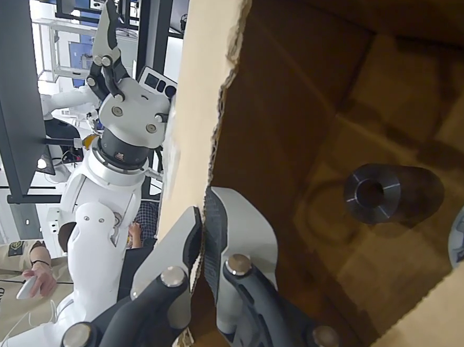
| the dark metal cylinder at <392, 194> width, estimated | 0.036 meters |
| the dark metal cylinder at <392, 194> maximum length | 0.063 meters |
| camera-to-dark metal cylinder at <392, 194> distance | 0.146 meters |
